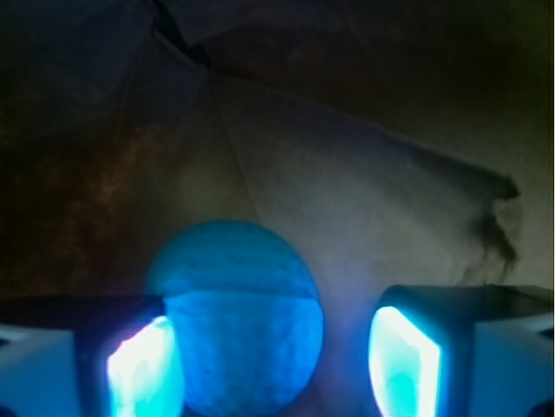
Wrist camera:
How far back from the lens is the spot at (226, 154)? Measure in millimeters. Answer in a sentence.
The z-distance from the camera to the spot at (226, 154) is 82 millimeters.
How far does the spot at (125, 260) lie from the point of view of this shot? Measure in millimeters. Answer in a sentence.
From the lens, the spot at (125, 260) is about 86 millimeters away.
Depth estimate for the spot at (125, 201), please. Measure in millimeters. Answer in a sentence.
The camera's distance to the spot at (125, 201) comes out to 85 millimeters.
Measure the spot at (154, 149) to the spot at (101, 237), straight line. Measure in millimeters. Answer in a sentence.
The vector from the spot at (154, 149) to the spot at (101, 237) has a length of 31 millimeters.
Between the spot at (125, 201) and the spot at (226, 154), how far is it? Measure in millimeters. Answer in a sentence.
The spot at (226, 154) and the spot at (125, 201) sit about 34 millimeters from each other.
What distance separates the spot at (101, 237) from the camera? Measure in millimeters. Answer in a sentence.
Measured from the camera, the spot at (101, 237) is 85 millimeters away.
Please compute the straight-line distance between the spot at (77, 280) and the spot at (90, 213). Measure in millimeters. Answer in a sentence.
Measured point to point, the spot at (77, 280) and the spot at (90, 213) are 21 millimeters apart.
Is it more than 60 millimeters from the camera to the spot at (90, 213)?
Yes.
